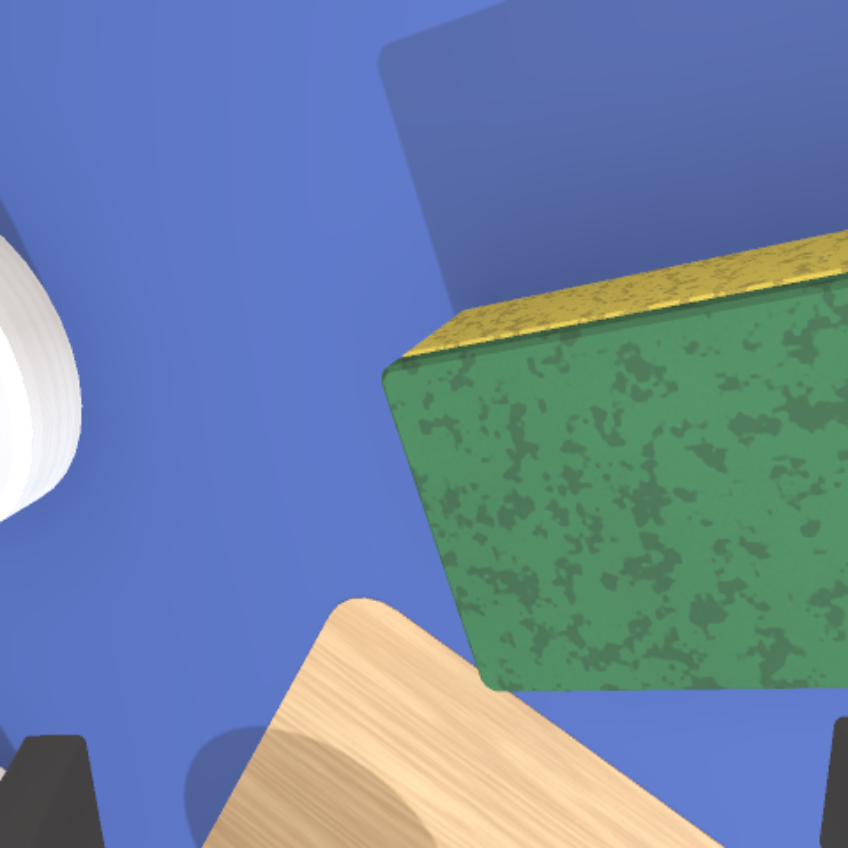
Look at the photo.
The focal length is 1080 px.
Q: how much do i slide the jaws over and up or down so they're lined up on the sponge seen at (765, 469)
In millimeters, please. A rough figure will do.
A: Right: 48 mm / up: 19 mm.
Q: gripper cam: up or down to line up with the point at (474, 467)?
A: Up.
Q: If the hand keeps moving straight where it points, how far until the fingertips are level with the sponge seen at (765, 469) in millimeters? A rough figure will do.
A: About 50 mm.
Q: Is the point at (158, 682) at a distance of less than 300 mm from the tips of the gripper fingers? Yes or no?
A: Yes.
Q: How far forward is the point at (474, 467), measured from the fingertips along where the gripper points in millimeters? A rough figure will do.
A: About 70 mm.
